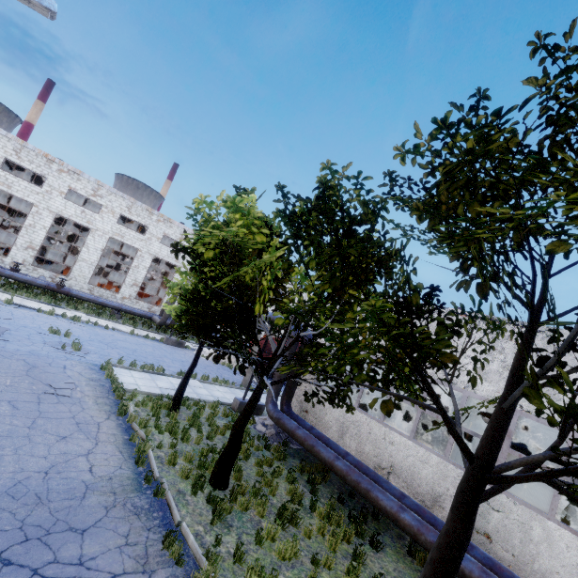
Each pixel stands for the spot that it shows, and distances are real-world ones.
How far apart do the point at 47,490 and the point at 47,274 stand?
2769cm

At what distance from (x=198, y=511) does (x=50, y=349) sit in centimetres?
1152

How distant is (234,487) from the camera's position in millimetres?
8252

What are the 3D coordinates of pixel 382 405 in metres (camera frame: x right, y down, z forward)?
(1.69, 2.10, 5.37)

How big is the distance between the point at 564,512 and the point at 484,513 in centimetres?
213

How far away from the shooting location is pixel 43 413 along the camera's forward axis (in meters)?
8.88

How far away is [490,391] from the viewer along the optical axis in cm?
998

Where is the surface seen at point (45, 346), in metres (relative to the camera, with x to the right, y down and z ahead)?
(-11.50, 2.73, 14.17)

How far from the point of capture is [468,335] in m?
6.91

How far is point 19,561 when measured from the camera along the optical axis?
4.71 meters

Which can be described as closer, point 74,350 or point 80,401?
point 80,401

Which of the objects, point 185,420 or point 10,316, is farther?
point 10,316

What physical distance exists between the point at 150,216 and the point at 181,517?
3084cm

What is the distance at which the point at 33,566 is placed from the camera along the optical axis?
472cm

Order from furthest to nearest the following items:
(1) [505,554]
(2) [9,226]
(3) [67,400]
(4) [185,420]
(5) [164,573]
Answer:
1. (2) [9,226]
2. (4) [185,420]
3. (3) [67,400]
4. (1) [505,554]
5. (5) [164,573]

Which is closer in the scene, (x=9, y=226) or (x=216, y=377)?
(x=216, y=377)

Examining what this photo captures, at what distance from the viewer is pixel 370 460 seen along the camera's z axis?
11.9 metres

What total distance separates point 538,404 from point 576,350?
2749 millimetres

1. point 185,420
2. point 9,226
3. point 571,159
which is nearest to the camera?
point 571,159

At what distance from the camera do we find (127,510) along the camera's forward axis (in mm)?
6506

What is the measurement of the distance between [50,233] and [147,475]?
4721cm

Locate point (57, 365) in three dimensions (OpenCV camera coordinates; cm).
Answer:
(-973, 322, 1261)

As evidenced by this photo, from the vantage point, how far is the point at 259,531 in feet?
24.4
